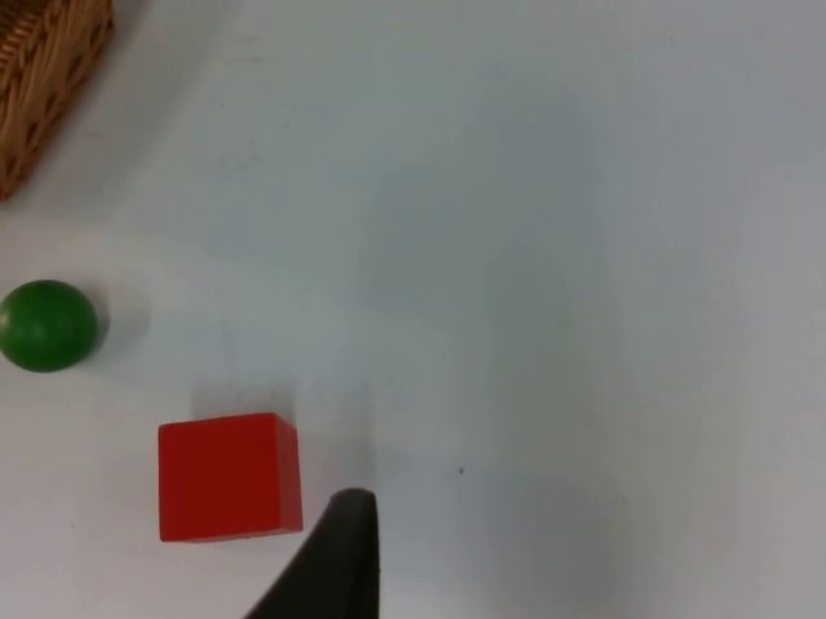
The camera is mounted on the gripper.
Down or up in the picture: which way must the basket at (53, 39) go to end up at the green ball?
down
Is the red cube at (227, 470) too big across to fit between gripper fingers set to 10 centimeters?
No.
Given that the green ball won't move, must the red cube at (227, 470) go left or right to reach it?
left
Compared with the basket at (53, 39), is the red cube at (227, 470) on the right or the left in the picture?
right
